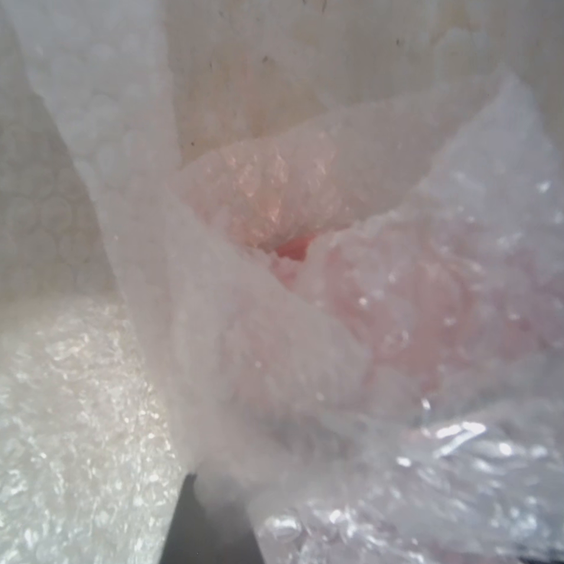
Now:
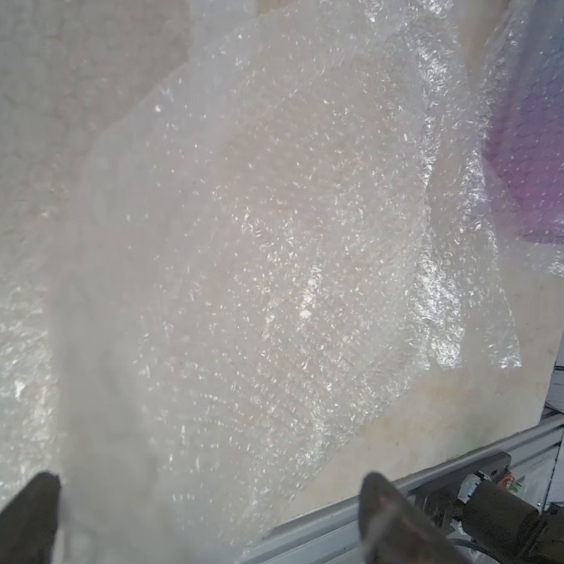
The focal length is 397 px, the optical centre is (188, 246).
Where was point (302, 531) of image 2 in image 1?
out of view
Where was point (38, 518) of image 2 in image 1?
on the gripper
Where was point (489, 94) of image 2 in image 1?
out of view
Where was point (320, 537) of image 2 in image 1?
out of view
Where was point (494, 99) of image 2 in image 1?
out of view
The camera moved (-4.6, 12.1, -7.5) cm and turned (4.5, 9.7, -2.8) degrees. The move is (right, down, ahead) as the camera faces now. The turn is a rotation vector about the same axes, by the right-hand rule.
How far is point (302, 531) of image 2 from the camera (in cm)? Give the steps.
Same point in image 1: out of view, so can't triangulate
Depth by eye: about 32.6 cm
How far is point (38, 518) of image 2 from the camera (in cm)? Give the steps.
Same point in image 1: it moves with the camera, so can't triangulate
Depth by eye: about 8.1 cm
